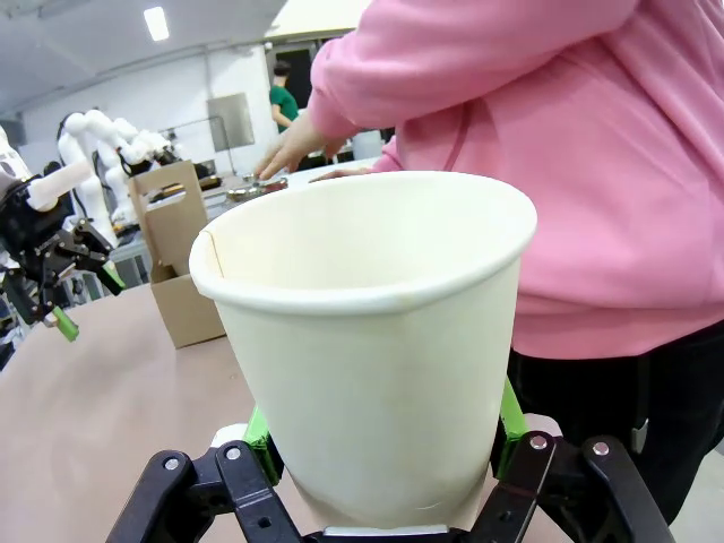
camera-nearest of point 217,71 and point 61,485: Point 61,485.
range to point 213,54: 5.3 m.
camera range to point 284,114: 4.0 m.
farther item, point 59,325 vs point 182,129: Point 182,129.
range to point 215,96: 5.5 m.
